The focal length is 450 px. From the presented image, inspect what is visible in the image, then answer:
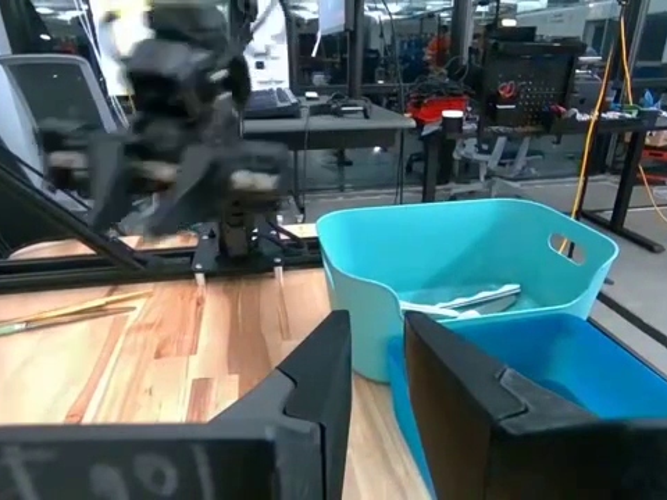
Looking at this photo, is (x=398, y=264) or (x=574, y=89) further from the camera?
(x=574, y=89)

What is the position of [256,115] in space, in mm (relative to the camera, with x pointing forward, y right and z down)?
(1050, -179, -312)

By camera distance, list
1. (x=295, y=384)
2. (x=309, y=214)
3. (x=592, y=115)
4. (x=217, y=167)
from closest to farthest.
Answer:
1. (x=295, y=384)
2. (x=217, y=167)
3. (x=592, y=115)
4. (x=309, y=214)

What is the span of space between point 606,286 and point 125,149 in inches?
100.32

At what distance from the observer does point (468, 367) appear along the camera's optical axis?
7.4 cm

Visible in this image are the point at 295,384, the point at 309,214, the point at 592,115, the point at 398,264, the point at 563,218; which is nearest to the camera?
the point at 295,384

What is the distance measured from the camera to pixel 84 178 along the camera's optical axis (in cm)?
35.2

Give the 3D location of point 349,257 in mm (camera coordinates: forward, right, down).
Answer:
(536, 19, 9)

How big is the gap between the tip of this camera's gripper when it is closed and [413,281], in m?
0.463

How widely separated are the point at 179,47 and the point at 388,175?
333.6 cm

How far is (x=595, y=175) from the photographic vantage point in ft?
11.717

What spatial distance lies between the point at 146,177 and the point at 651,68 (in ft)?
15.471

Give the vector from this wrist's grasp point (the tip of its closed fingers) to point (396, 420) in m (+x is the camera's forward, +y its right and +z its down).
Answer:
(0.272, 0.042, 0.126)

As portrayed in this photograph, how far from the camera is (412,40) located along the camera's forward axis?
3.398 metres

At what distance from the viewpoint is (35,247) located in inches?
27.91

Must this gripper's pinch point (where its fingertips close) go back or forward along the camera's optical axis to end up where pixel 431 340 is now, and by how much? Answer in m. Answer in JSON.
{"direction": "back", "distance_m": 0.023}

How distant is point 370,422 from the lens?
38.2 centimetres

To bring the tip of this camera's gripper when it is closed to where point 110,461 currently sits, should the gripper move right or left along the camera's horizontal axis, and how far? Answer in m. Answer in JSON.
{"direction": "left", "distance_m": 0.030}

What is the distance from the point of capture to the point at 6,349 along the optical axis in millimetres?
486

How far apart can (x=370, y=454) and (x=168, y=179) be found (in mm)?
264

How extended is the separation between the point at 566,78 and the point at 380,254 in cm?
207.7

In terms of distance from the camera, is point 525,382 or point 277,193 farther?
point 277,193

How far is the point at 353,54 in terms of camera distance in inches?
50.77

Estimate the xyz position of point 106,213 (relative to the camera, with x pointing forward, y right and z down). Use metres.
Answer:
(0.296, -0.149, -0.024)

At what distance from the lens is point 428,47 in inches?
134.75

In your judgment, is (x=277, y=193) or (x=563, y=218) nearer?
(x=277, y=193)

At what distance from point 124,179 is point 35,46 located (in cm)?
366.6
